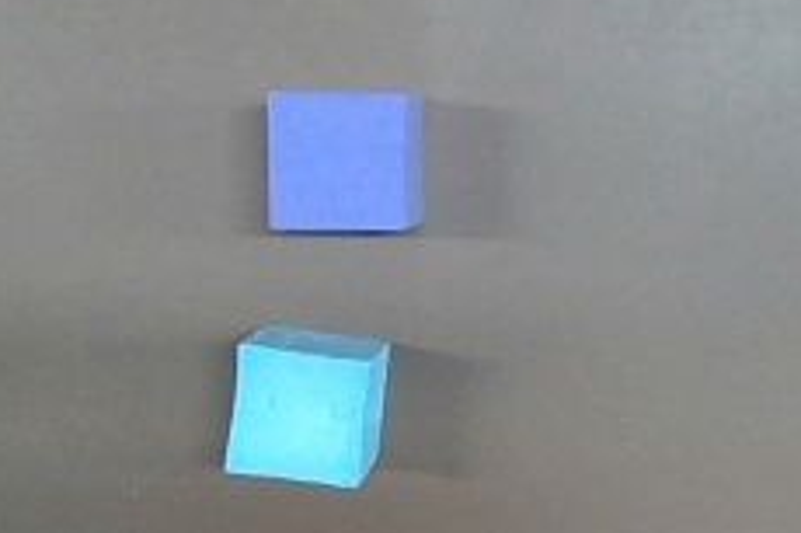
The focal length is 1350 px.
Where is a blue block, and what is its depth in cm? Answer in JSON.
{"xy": [308, 384], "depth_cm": 59.9}
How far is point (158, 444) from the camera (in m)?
0.66
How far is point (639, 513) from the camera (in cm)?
66.7
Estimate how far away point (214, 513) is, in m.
0.67
